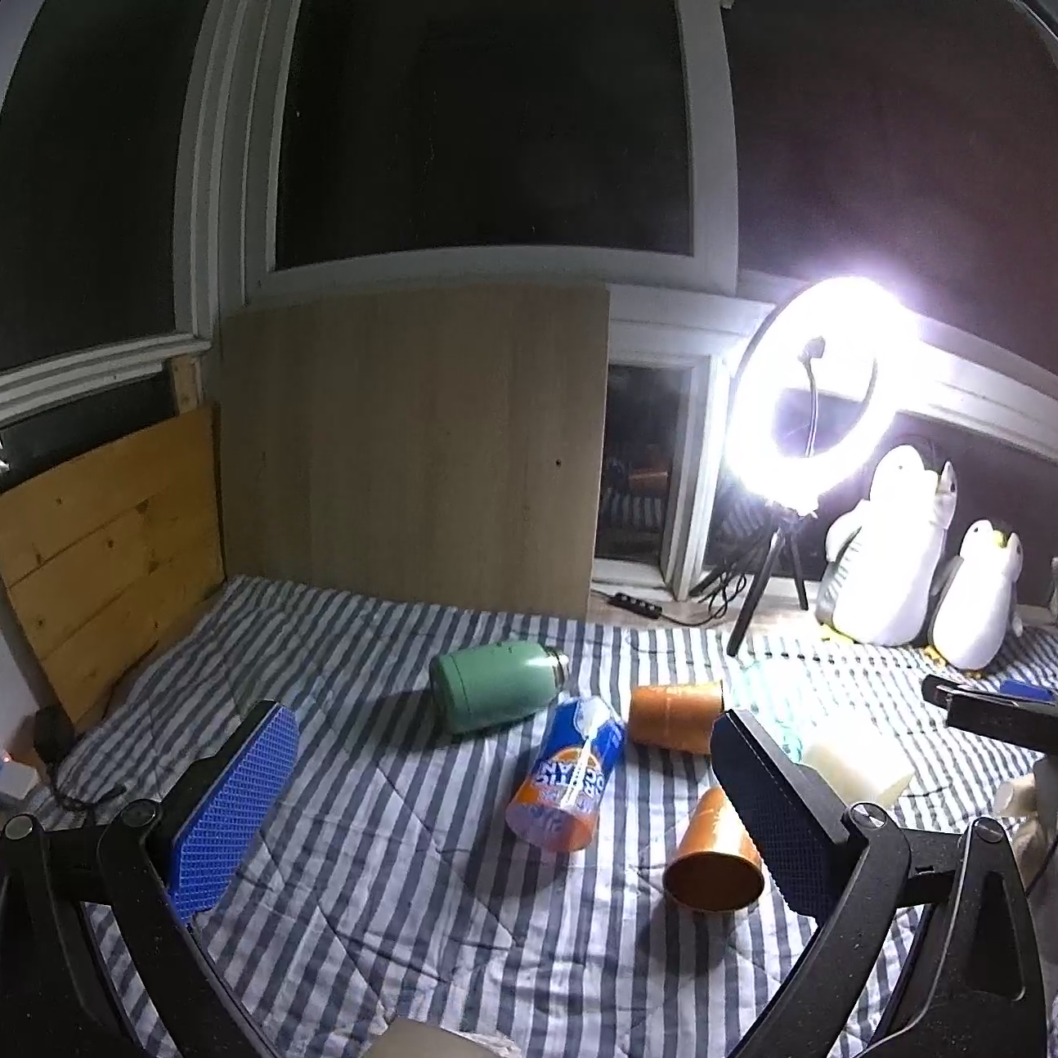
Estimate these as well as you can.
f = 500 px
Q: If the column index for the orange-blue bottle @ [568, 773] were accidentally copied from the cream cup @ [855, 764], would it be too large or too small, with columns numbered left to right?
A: too large
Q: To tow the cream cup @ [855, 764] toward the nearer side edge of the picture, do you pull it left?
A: no
